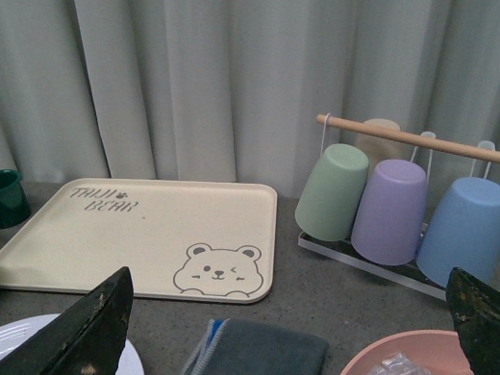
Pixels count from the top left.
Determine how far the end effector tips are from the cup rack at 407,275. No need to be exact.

0.43 m

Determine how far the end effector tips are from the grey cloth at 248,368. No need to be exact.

0.31 m

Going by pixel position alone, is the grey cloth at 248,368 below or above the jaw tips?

below

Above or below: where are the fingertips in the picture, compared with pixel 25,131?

below

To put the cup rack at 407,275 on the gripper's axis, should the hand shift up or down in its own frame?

down

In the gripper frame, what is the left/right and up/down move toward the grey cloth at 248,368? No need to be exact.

left by 0.01 m, down by 0.26 m

